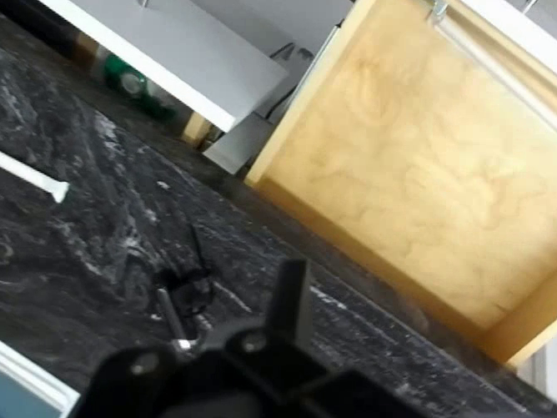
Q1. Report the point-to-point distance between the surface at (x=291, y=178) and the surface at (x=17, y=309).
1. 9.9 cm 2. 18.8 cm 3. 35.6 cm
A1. 3

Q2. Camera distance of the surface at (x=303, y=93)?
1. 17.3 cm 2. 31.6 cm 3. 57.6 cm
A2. 3

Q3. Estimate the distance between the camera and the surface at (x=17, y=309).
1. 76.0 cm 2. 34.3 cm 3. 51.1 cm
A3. 1

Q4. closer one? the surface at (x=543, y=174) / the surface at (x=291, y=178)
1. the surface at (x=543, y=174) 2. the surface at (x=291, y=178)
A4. 1

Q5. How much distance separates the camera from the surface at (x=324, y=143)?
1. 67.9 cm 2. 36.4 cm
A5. 1

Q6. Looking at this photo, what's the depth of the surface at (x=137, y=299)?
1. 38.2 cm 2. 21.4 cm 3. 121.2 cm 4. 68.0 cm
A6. 4

